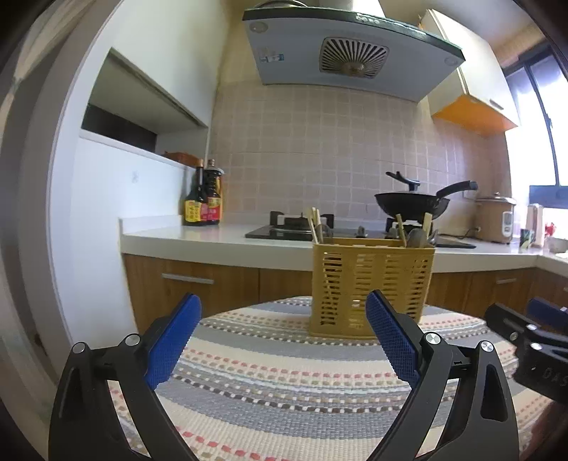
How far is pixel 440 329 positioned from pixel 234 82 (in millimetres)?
1343

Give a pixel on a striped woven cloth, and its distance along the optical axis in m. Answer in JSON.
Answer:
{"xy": [284, 383], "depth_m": 0.209}

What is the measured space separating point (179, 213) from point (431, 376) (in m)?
0.921

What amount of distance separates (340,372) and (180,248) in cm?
42.0

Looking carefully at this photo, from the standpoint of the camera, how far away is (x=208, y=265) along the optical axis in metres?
0.476

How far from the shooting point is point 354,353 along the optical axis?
260 millimetres

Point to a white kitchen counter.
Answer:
(199, 236)

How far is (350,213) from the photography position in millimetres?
1021

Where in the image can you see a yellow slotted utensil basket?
(371, 287)

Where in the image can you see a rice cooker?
[495,218]

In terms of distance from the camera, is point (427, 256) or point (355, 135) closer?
point (427, 256)

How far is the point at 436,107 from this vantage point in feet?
2.767

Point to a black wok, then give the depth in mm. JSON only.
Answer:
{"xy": [414, 206], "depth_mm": 641}

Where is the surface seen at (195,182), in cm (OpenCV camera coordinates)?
(-35.9, -21.2, 81.8)

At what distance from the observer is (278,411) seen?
16.6 cm

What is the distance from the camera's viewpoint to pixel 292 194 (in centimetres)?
103.0

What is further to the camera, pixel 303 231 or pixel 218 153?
pixel 218 153

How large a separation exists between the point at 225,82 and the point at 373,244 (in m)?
1.183

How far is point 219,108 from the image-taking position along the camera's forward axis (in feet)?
3.279

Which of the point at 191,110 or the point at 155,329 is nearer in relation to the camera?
the point at 155,329

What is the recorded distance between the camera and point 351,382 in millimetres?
204

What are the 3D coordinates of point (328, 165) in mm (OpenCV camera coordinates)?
(214, -338, 1003)
